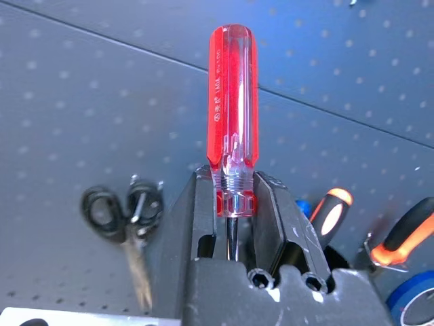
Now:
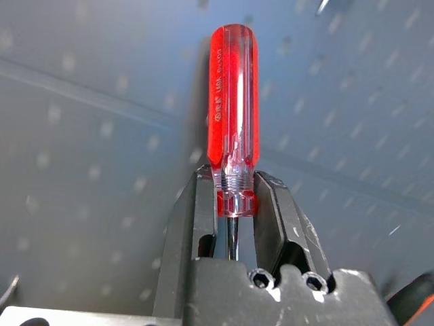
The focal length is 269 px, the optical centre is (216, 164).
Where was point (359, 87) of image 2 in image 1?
[394, 47]
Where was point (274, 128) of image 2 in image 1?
[328, 80]
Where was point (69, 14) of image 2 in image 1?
[204, 13]
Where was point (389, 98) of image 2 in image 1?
[420, 54]
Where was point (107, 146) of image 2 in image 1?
hidden
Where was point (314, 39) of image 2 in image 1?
[359, 15]
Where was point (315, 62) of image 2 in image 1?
[359, 31]
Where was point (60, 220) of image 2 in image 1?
[191, 140]
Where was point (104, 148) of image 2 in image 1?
hidden
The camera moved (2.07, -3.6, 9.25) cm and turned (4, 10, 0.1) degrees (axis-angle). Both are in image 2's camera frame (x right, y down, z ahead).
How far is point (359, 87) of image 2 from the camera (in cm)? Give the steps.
Match in image 1: (394, 47)
Lens distortion: small
With the camera's turn undone = (394, 47) rotated by (-4, -10, -0.1) degrees = (329, 78)
Shift in x = 329 - 359 = -30 px
Pixels from centre = 329 - 216 = 113 px
Depth = (focal length · move right - pixels from centre · move ahead) / shift = (269 · 2.07 - 113 · 9.25) / (-30) = (556.83 - 1045.25) / (-30) = -488.42 / (-30) = 16.3 cm
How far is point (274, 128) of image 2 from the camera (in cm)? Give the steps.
Match in image 1: (328, 80)
Lens distortion: small
With the camera's turn undone = (328, 80) rotated by (-4, -10, -0.1) degrees = (275, 104)
Shift in y = 104 - 128 = -24 px
Pixels from centre = 104 - 164 = -60 px
Depth = (focal length · move down - pixels from centre · move ahead) / shift = (269 · (-3.6) - (-60) · 9.25) / (-24) = (-968.4 - (-555)) / (-24) = -413.4 / (-24) = 17.2 cm
